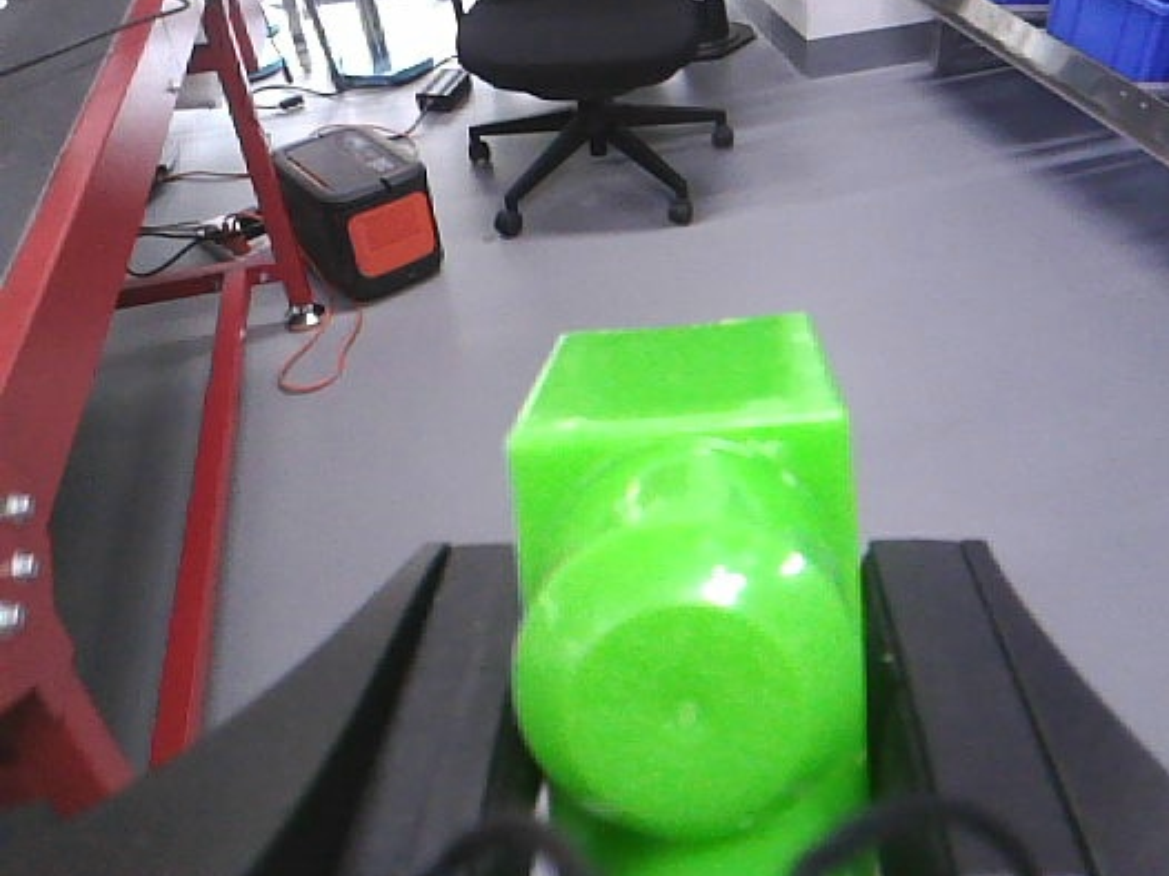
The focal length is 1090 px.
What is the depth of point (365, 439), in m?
1.911
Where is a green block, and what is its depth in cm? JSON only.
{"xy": [676, 488], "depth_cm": 9.5}
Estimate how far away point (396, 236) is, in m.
2.223
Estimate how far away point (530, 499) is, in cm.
10.4
